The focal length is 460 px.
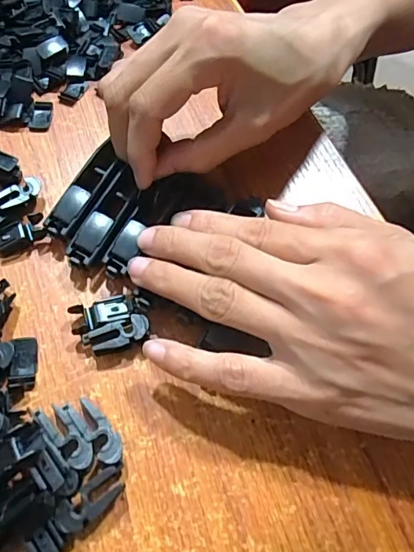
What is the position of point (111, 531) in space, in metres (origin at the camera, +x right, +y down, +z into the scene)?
(-0.038, 0.091, 0.192)

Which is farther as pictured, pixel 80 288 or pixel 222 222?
pixel 80 288

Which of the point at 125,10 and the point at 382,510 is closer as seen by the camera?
the point at 382,510

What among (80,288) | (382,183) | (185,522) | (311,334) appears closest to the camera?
(311,334)

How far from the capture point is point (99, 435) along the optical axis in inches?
7.54

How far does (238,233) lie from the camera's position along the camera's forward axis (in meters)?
0.194

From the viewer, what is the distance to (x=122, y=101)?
7.33 inches

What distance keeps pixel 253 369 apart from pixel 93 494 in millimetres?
74

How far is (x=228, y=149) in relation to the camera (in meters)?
0.205

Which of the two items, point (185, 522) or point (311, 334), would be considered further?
point (185, 522)

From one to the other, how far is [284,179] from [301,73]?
0.070m

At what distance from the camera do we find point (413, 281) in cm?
17.3

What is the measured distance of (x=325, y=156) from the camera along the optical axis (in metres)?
0.264

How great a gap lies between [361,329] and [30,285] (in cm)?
14.6

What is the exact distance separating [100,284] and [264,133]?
0.105m

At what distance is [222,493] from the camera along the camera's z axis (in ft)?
0.656

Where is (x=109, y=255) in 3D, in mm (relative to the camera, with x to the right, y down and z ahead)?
(-46, -11, 214)

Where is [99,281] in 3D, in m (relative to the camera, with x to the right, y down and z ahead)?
(-0.053, 0.000, 0.224)

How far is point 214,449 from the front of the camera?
0.672 feet

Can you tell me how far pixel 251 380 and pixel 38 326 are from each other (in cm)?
10.0

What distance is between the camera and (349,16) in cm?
21.5

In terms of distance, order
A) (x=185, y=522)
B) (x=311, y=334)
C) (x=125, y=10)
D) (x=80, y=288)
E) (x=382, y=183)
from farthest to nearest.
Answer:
(x=382, y=183)
(x=125, y=10)
(x=80, y=288)
(x=185, y=522)
(x=311, y=334)

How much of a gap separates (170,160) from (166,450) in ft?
0.394
